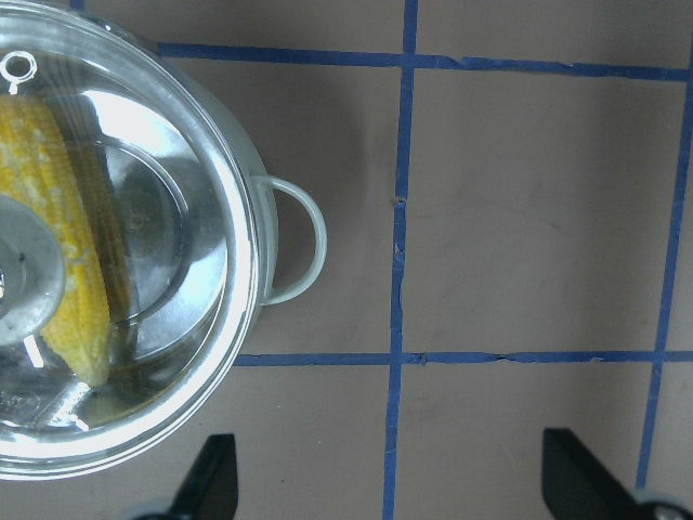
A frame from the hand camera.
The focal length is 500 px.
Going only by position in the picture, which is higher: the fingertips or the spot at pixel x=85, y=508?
the fingertips
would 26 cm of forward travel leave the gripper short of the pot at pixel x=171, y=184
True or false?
false
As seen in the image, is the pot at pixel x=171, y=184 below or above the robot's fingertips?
above
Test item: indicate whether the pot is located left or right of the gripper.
left
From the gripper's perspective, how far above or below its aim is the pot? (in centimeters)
9.2 cm up
